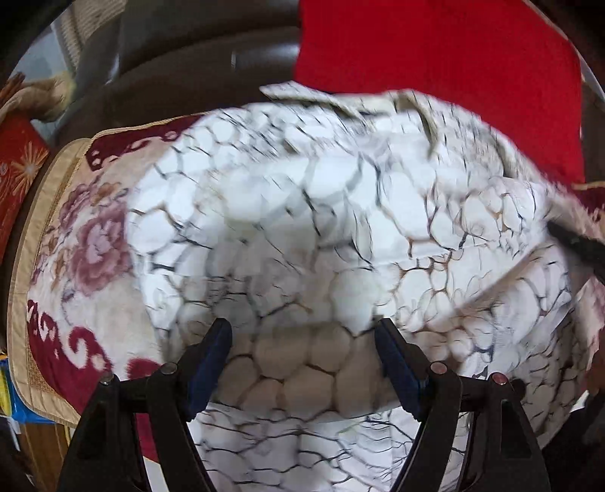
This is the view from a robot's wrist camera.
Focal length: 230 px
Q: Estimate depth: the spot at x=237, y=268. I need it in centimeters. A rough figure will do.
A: 13 cm.
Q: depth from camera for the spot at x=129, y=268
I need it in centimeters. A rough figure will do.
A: 18 cm.
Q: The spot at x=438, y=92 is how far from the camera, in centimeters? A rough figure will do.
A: 29 cm.
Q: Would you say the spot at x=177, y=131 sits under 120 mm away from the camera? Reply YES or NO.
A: NO.
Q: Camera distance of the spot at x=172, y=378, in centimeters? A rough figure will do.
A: 7 cm.
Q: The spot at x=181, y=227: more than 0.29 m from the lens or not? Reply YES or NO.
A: NO.
